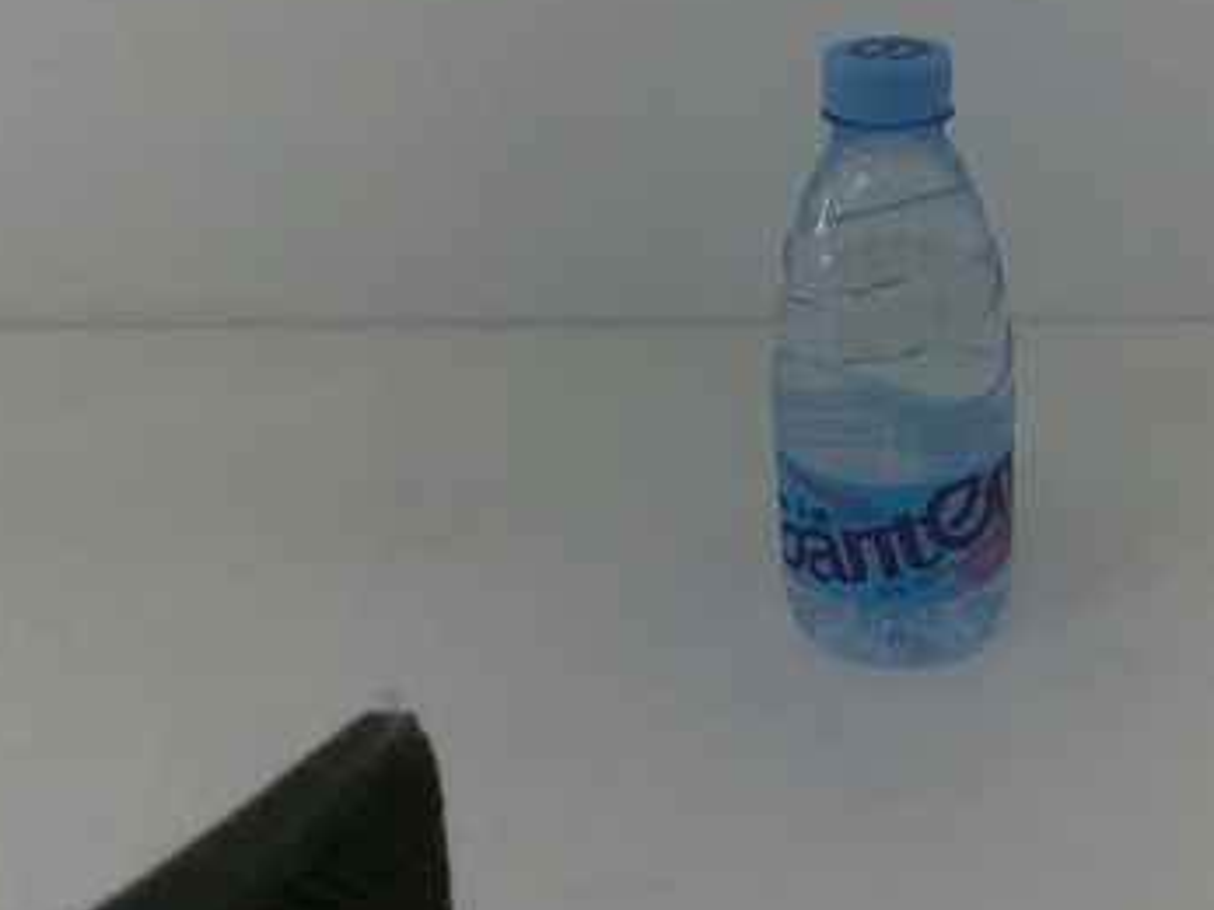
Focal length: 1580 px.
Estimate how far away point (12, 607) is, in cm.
47.6
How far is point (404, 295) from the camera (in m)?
0.659
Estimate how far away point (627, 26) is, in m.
0.600
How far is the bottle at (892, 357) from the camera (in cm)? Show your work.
Actual size ≈ 16.6 cm
Endpoints: (892, 40), (892, 663)
Size in the image = 663 − 40 = 623 px
Depth = focal length × actual size / size in the image = 1580 × 16.6 / 623 = 42.1 cm
